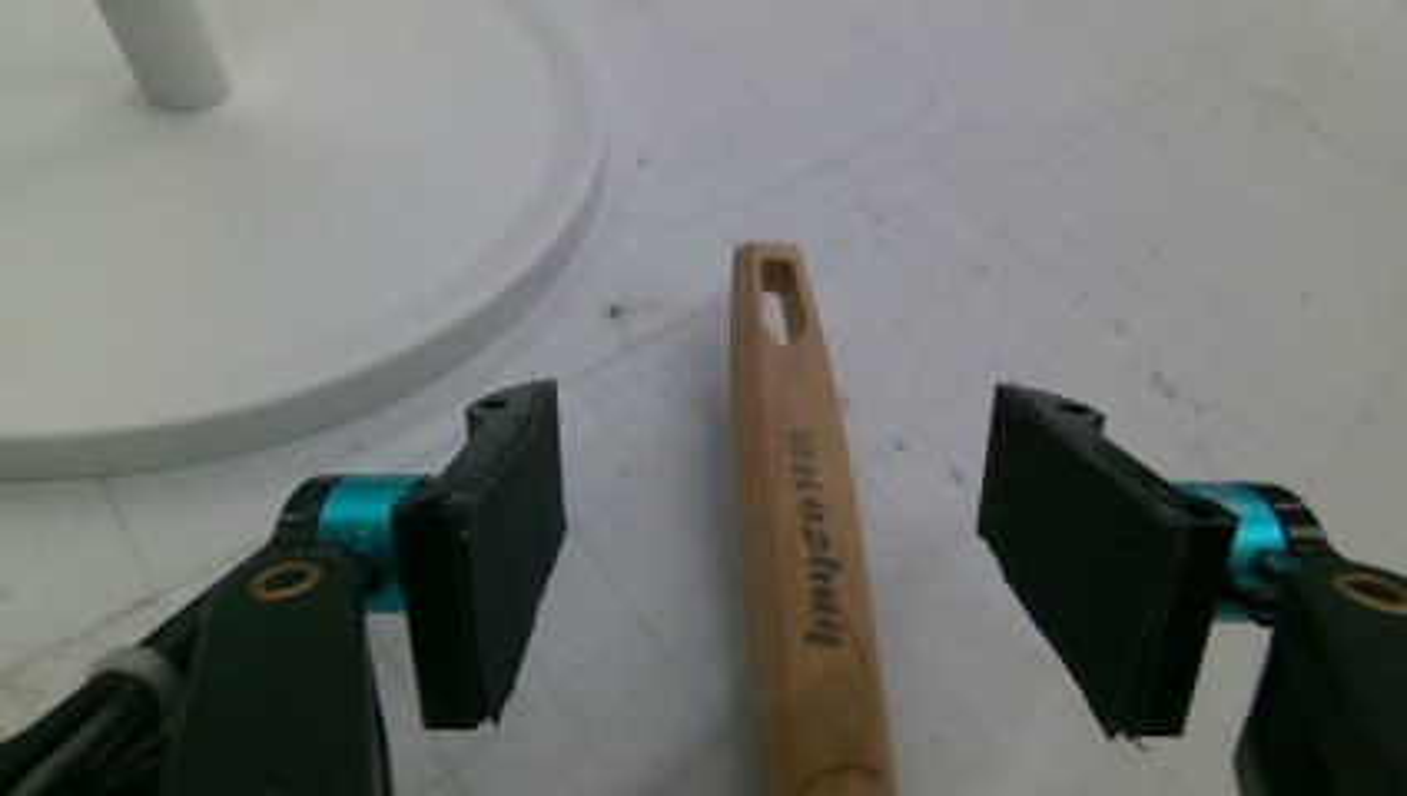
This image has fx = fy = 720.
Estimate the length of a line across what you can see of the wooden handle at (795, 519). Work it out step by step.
True span ≈ 2.1 cm
Endpoints: (741, 525), (857, 514)
Span in pixels = √((857 - 741)² + (525 - 514)²) = 117 px
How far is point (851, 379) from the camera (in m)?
0.178
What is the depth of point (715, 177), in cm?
21.3
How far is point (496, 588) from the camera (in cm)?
7.6
